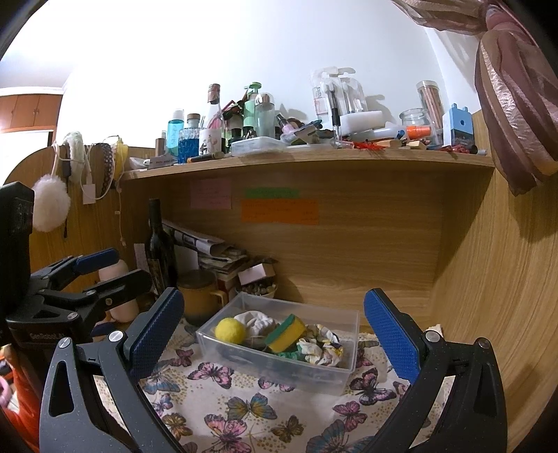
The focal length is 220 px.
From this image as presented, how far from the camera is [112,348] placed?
53 millimetres

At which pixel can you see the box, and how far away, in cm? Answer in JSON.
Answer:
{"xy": [279, 362], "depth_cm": 26.8}

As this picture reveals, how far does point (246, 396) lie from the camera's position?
0.26 meters

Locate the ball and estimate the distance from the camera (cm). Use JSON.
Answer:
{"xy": [229, 331], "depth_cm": 31.1}

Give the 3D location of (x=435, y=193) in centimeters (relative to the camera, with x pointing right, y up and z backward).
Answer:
(38.2, 8.5, -39.3)

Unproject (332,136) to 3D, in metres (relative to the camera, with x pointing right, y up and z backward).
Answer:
(0.084, 0.133, -0.279)

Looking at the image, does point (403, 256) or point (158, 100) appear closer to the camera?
point (403, 256)

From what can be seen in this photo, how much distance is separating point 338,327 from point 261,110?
1.590ft

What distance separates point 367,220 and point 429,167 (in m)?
0.21

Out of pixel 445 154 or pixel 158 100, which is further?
pixel 158 100

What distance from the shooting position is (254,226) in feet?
1.89

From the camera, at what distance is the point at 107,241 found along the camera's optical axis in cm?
42.6

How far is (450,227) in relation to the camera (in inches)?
14.03

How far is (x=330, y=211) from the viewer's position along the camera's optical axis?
500 millimetres

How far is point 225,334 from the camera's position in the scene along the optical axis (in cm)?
30.9

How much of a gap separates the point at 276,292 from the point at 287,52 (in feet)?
2.27

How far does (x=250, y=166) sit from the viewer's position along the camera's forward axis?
1.097ft

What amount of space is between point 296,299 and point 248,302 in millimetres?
168
